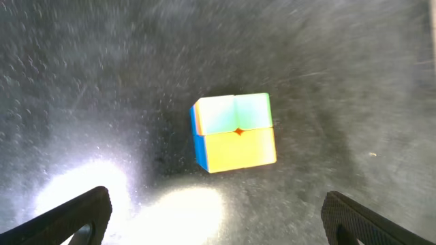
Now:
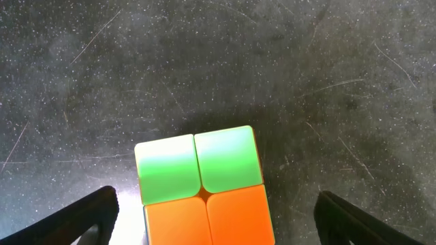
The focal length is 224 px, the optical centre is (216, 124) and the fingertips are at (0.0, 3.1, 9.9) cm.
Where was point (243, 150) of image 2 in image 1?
[262, 106]
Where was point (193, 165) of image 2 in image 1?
[234, 113]
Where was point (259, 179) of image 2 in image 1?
[271, 124]
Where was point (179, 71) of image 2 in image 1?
[206, 53]
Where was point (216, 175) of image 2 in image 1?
[246, 120]
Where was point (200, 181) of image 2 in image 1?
[237, 123]
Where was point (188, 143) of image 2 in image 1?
[230, 100]
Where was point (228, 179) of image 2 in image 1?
[253, 122]
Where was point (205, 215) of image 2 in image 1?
[240, 142]
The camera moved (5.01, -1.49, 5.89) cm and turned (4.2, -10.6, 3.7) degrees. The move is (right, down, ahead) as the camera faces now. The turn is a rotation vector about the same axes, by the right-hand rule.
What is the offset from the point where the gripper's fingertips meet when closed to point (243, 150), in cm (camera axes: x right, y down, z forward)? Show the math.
Same point in image 1: (262, 106)
Lens distortion: small
Without the rotation = (262, 106) rotated by (-4.2, 10.6, -3.7) degrees = (306, 117)
Parallax in x = 306 - 243 = 63 px
Pixels from centre = 306 - 216 = 90 px
Depth = (focal length * move right - pixels from centre * move ahead) / parallax = (224 * 5.01 - 90 * 5.89) / 63 = (1122.24 - 530.1) / 63 = 592.14 / 63 = 9.4 cm
Right of the camera = (x - centre x) * depth / focal length = (243 - 216) * 9.4 / 224 = 1.1 cm
Down from the camera = (y - centre y) * depth / focal length = (150 - 124) * 9.4 / 224 = 1.1 cm
Offset = (right, down, depth) - fingertips = (1.1, 1.1, 9.4) - (0.0, 3.1, 9.9) = (1.1, -2.0, -0.5) cm
Between the fingers? no
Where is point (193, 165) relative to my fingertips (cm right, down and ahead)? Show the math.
Same point in image 1: (234, 113)
Lens distortion: small
Without the rotation = (234, 113) rotated by (-4.2, 10.6, -3.7) degrees = (277, 127)
Parallax in x = 277 - 193 = 84 px
Pixels from centre = 277 - 216 = 61 px
Depth = (focal length * move right - pixels from centre * move ahead) / parallax = (224 * 5.01 - 61 * 5.89) / 84 = (1122.24 - 359.29) / 84 = 762.95 / 84 = 9.1 cm
Right of the camera = (x - centre x) * depth / focal length = (193 - 216) * 9.1 / 224 = -0.9 cm
Down from the camera = (y - centre y) * depth / focal length = (165 - 124) * 9.1 / 224 = 1.7 cm
Offset = (right, down, depth) - fingertips = (-0.9, 1.7, 9.1) - (0.0, 3.1, 9.9) = (-0.9, -1.4, -0.8) cm
Between the fingers? maybe
